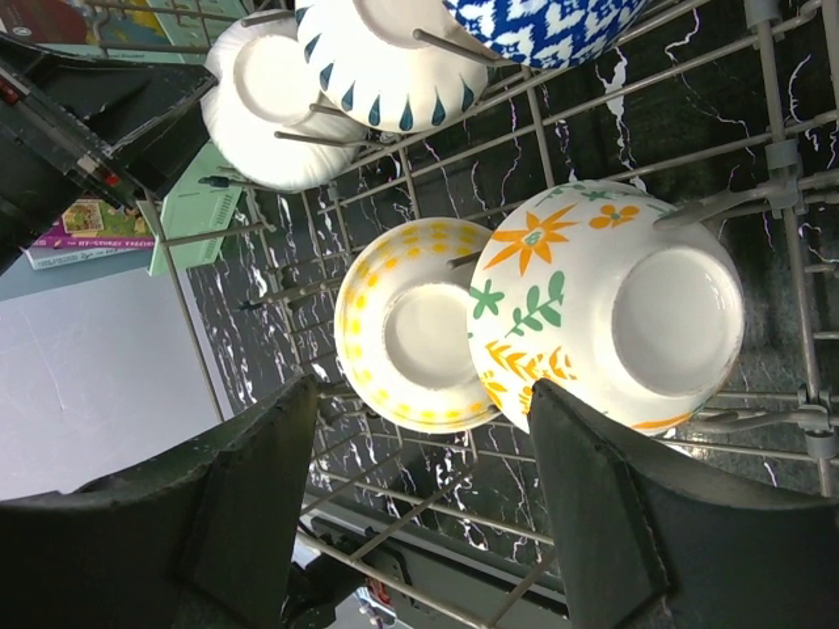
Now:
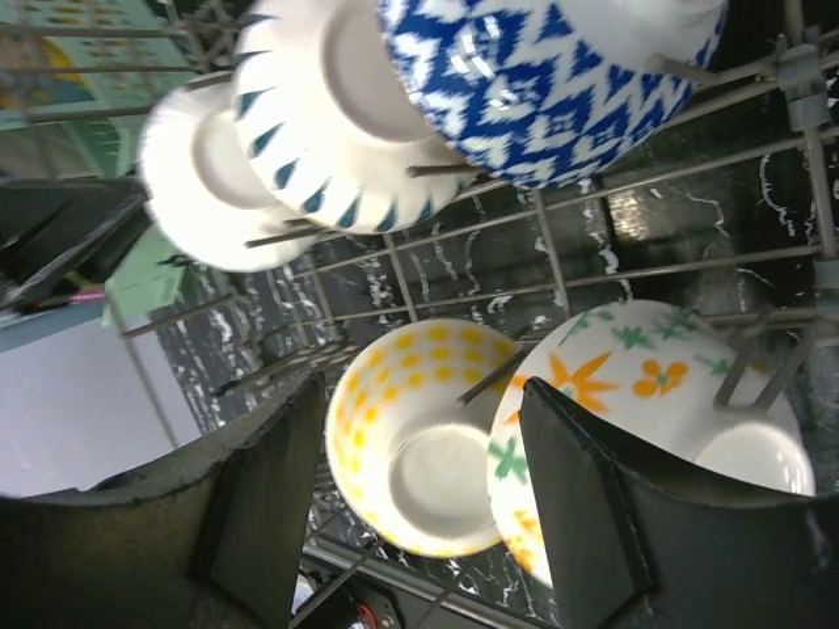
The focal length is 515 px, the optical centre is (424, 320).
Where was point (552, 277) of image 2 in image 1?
hidden
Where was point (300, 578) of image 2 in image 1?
[312, 541]
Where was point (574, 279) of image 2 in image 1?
hidden
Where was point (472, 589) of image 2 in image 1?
[483, 545]
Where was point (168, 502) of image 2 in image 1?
on the gripper
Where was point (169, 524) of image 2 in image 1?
on the gripper
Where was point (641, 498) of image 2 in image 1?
on the gripper
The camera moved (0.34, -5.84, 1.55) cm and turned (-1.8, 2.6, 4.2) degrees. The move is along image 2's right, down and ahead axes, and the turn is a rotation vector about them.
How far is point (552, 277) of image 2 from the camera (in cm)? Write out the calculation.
Match in image 1: hidden, so can't triangulate
Depth ≈ 30.1 cm
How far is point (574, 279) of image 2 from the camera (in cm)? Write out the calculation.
Match in image 1: hidden, so can't triangulate
Depth ≈ 29.2 cm
